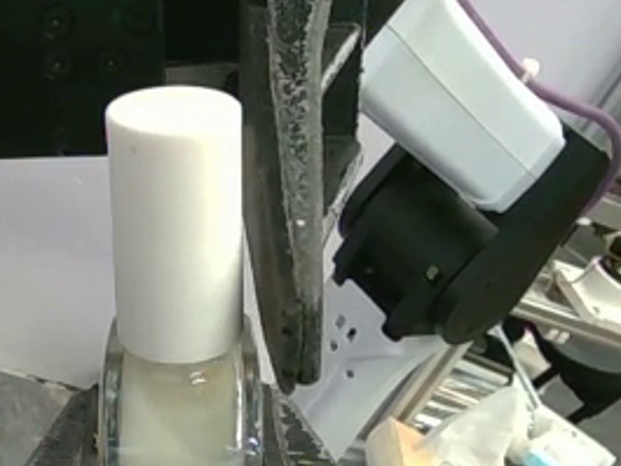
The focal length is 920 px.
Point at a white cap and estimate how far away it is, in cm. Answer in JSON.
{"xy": [172, 134], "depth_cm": 9.9}
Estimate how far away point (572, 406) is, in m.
2.116
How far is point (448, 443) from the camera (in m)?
0.908
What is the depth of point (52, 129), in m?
0.178
